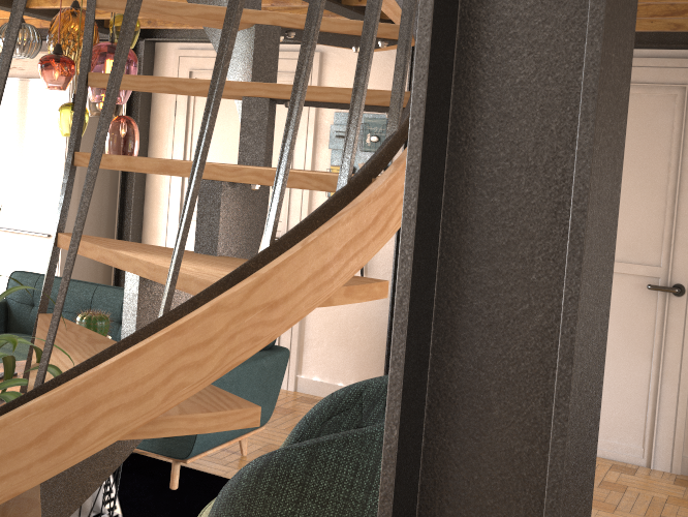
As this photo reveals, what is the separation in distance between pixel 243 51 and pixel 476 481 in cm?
224

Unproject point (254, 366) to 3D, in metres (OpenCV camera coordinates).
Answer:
(-0.44, 0.53, 4.51)

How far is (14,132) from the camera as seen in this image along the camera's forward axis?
21.4ft

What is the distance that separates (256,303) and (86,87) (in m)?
1.13

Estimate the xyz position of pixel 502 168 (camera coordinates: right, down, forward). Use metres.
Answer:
(0.12, -0.07, 0.72)

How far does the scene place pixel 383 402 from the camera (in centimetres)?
318

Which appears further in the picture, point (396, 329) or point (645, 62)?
point (645, 62)

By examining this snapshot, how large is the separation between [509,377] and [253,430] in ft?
13.7

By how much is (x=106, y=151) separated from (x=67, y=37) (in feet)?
1.66

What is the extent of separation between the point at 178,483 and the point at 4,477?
2865mm

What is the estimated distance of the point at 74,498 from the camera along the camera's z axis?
6.93 feet

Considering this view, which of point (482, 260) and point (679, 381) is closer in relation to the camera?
point (482, 260)

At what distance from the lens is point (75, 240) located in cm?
162

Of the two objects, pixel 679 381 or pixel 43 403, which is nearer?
pixel 43 403

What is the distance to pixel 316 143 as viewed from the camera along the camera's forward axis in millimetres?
6128

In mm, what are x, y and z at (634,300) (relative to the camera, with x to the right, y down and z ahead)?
(1651, 233, 5306)

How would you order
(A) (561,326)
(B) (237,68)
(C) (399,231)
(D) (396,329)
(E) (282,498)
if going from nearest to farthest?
(A) (561,326) → (D) (396,329) → (E) (282,498) → (B) (237,68) → (C) (399,231)

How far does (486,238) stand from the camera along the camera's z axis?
732 mm

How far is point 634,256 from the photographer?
17.4ft

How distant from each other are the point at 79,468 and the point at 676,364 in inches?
156

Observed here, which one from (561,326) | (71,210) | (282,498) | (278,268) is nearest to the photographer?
(561,326)

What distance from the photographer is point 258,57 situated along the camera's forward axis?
2663mm

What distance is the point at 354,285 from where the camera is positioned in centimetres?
198
